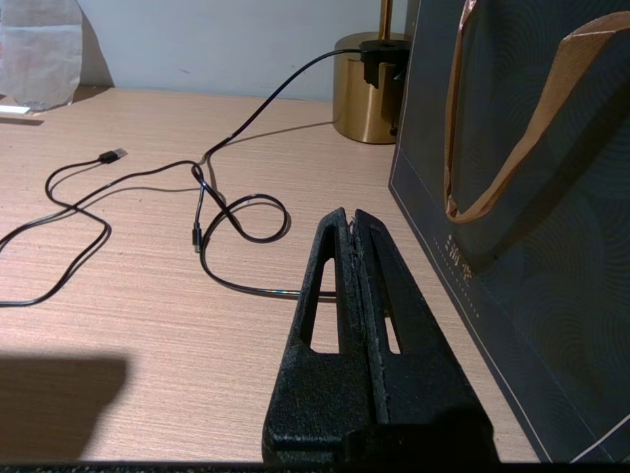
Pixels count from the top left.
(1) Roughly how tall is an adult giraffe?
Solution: About 4.5 to 5.5 metres.
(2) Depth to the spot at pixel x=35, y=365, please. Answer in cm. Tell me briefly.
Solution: The spot at pixel x=35, y=365 sits 31.1 cm from the camera.
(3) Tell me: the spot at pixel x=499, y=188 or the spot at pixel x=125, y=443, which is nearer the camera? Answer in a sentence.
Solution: Of the spot at pixel x=499, y=188 and the spot at pixel x=125, y=443, the lower depth value goes to the spot at pixel x=499, y=188.
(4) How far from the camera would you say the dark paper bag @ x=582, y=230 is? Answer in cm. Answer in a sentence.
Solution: In this image, the depth of the dark paper bag @ x=582, y=230 is roughly 21.2 cm.
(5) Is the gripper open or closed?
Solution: The gripper's fingers are closed together.
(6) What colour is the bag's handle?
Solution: The bag's handle is brown.
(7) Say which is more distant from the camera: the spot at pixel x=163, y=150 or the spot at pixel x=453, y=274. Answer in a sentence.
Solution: Ranking the spot at pixel x=163, y=150 and the spot at pixel x=453, y=274 by depth, the farther comes out as the spot at pixel x=163, y=150.
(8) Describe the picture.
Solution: A black gripper reaches over a light wooden surface with black cables, a gold cylindrical object and a large dark bag with a ribbon-like handle.
